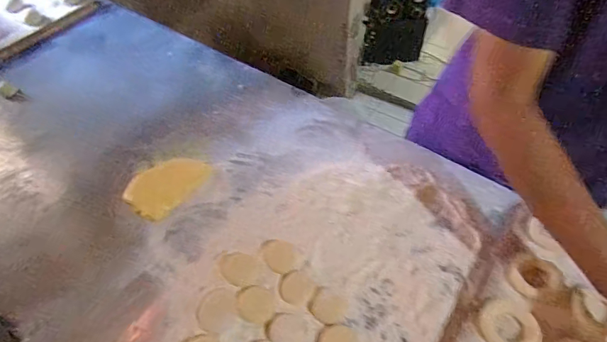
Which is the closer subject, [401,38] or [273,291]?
[273,291]

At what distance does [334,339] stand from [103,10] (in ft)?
3.52

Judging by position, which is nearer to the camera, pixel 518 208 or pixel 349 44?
pixel 518 208

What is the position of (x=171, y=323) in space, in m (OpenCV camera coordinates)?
(-0.179, 0.206, 0.542)

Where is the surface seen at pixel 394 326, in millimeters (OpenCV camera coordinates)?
(124, 211, 545)

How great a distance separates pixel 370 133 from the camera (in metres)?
0.78

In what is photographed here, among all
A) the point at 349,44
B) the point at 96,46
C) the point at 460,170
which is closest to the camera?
the point at 460,170

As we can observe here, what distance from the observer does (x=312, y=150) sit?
753mm

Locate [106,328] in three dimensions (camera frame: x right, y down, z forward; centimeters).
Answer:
(-26.3, 20.9, 53.3)

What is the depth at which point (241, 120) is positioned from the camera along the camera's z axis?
0.81 metres

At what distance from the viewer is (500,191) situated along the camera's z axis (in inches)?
26.52

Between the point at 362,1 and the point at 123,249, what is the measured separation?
5.676ft

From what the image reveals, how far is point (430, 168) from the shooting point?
0.71 metres

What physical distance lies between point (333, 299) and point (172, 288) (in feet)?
0.75

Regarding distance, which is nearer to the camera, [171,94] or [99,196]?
[99,196]

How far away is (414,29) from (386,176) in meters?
1.79

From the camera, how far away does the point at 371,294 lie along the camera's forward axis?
573 millimetres

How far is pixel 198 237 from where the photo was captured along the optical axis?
630 mm

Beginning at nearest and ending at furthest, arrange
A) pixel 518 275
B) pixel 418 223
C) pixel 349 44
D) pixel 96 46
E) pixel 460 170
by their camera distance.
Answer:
pixel 518 275
pixel 418 223
pixel 460 170
pixel 96 46
pixel 349 44

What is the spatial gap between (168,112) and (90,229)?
0.29m

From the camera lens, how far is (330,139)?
77.0 cm

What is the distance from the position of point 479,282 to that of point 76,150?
732mm

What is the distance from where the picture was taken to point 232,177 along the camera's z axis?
0.72 metres
